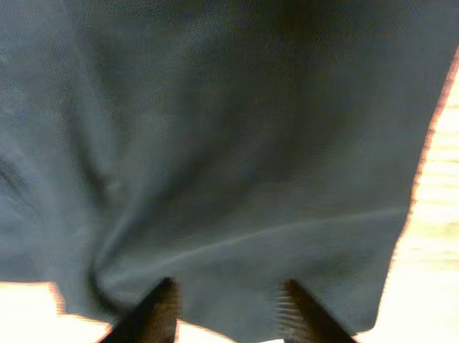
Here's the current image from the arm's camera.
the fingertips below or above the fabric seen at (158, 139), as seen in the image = below
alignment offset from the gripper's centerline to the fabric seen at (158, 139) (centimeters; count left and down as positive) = (+3.2, -2.6)
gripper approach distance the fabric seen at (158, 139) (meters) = 0.069
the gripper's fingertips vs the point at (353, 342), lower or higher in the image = higher
